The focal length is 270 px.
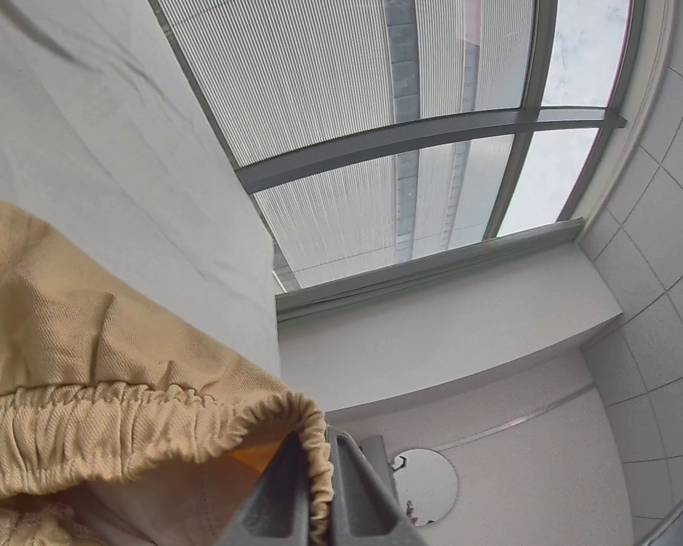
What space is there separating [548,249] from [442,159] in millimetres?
1498

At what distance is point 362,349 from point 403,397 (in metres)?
0.44

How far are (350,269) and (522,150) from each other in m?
1.41

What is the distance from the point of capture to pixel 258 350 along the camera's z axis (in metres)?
0.88

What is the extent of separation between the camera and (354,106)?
1190 mm

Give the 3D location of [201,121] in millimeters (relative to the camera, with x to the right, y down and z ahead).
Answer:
(-492, -556, 841)

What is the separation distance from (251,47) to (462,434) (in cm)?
283.0

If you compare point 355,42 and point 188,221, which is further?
point 355,42

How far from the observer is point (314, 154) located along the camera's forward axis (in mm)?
1269

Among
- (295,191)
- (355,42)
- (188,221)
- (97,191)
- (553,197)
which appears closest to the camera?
(97,191)

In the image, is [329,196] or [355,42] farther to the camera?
[329,196]

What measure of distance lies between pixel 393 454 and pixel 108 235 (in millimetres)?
2407

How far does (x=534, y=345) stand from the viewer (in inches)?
68.98

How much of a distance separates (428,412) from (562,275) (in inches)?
63.81

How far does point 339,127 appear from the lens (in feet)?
4.15

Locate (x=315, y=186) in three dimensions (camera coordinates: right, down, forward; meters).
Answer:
(-0.132, -0.451, 1.392)

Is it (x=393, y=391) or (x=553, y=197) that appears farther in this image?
(x=553, y=197)

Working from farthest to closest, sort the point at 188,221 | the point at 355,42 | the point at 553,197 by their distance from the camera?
1. the point at 553,197
2. the point at 355,42
3. the point at 188,221

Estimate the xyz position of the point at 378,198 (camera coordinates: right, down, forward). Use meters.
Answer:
(0.215, -0.428, 1.557)

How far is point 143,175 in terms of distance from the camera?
457mm

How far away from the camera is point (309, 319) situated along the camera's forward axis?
2025mm

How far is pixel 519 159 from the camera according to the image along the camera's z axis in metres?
1.53

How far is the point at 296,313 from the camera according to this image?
1978 mm
